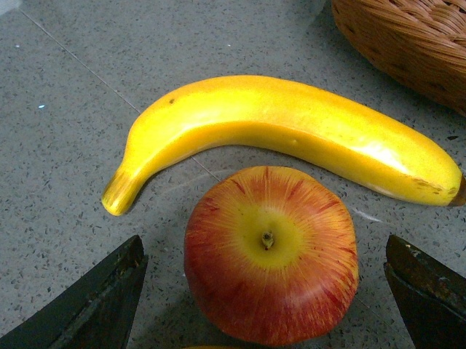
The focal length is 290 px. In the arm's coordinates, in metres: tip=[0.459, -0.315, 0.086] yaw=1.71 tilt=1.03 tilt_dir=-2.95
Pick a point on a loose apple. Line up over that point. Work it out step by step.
Loose apple: pixel (269, 255)
Spot straight below the gripper: (258, 239)
Error right in the image ≈ 0.003 m
Error up in the image ≈ -0.006 m
Image right, in the arm's axes = (cos(yaw), sin(yaw)) = (cos(1.71), sin(1.71)) = (-0.139, 0.990)
Image up, in the arm's axes = (-sin(yaw), cos(yaw)) = (-0.990, -0.139)
Move = error right × image right + error up × image up = 0.003 × (-0.139, 0.990) + (-0.006) × (-0.990, -0.139) = (0.006, 0.004) m
Target = tip + move = (0.459, -0.315) + (0.006, 0.004) = (0.465, -0.311) m
Distance to move = √(0.006² + 0.004²) = 0.007 m
Already lined up (within 0.02 m)? 0.007 < 0.02, so yes
